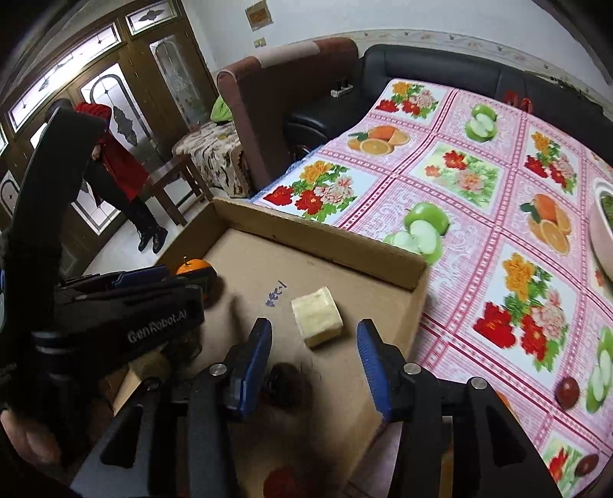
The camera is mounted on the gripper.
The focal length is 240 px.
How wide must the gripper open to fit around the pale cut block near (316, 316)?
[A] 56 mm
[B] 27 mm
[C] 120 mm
B
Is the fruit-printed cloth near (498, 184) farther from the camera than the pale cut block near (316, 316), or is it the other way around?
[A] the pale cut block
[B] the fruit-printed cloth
B
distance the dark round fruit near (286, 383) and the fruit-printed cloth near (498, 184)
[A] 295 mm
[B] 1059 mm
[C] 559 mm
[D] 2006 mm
A
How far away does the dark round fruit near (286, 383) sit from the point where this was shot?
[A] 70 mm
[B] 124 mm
B
